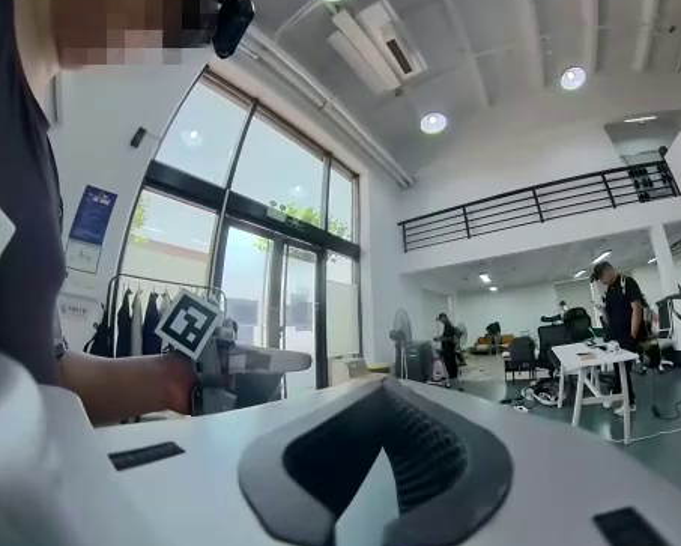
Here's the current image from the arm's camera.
**Question:** Depth reading at the spot at pixel (463, 175)? Report lengths in m. Just the number.
**Answer:** 4.45

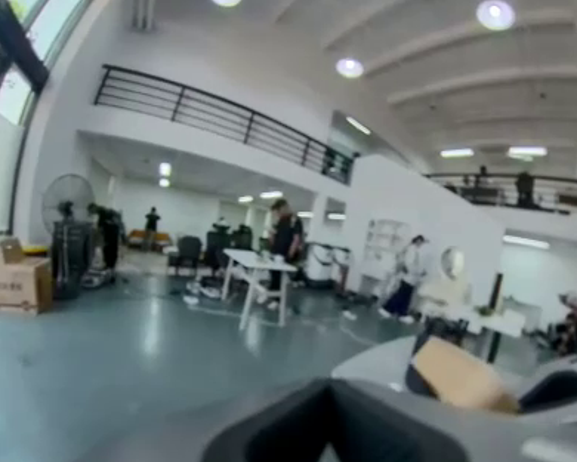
**Question:** Depth reading at the spot at pixel (342, 332)? Report lengths in m. Just the number.
**Answer:** 2.53

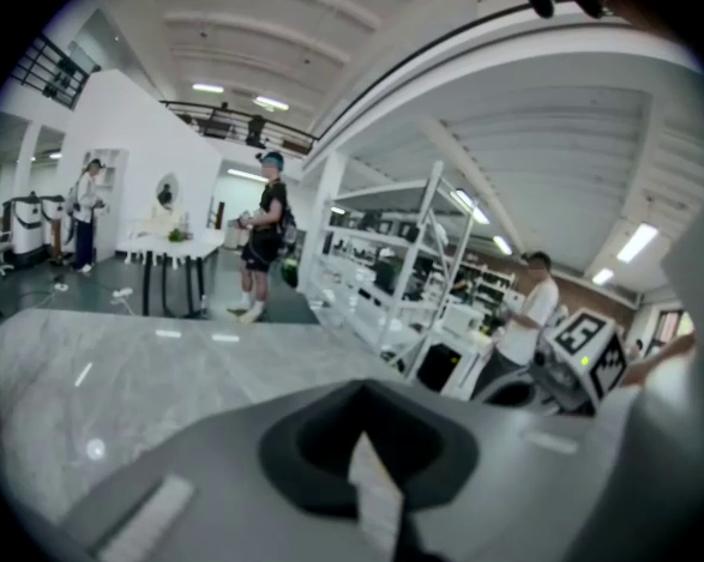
**Question:** Depth reading at the spot at pixel (516, 212)? Report lengths in m. Just the number.
**Answer:** 2.49

